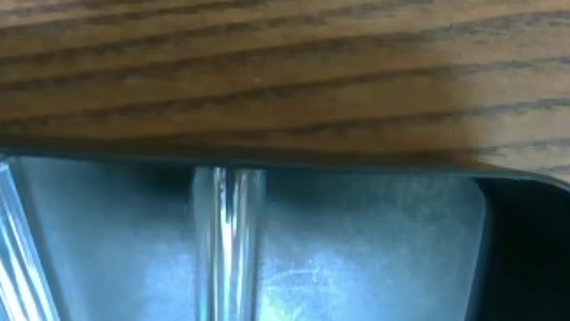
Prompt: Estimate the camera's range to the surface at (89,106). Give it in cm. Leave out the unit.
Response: 15

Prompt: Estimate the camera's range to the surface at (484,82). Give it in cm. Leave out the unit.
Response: 15

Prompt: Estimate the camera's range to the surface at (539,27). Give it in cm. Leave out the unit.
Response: 15

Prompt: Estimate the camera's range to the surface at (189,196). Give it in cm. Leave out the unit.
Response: 15

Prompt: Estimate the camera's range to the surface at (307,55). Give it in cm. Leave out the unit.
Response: 14

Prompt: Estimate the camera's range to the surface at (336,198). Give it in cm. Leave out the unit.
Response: 15

